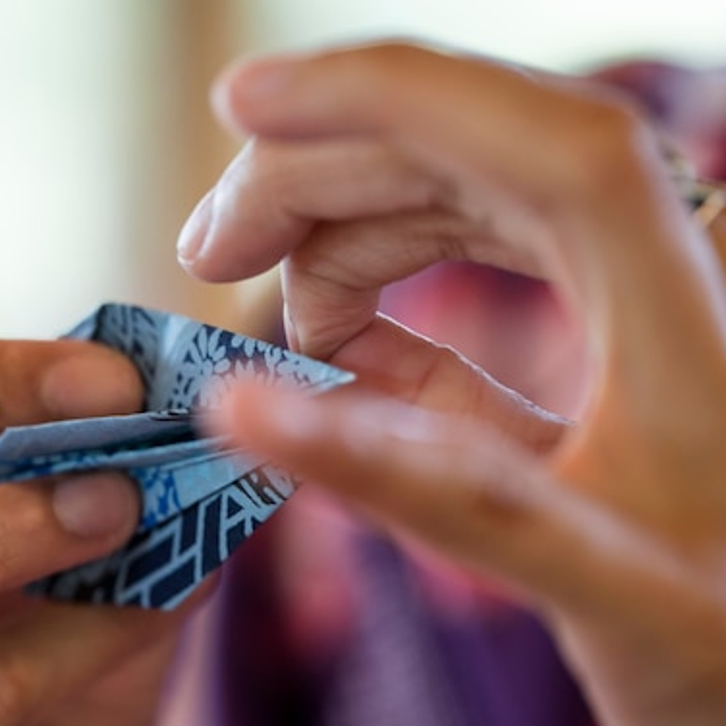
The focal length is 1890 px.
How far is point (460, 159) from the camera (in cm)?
21.2
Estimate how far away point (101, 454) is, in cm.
27.3
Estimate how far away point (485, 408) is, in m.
0.261
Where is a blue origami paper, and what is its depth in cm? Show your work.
Pixel: (159, 454)
Opposite edges: (47, 593), (251, 338)
Size in pixels = sqrt((251 - 47)**2 + (593 - 338)**2) = 327 px
Actual size ~ 4.7 cm
Depth = focal length * actual size / size in pixels = 1890 * 4.7 / 327 = 27.2 cm
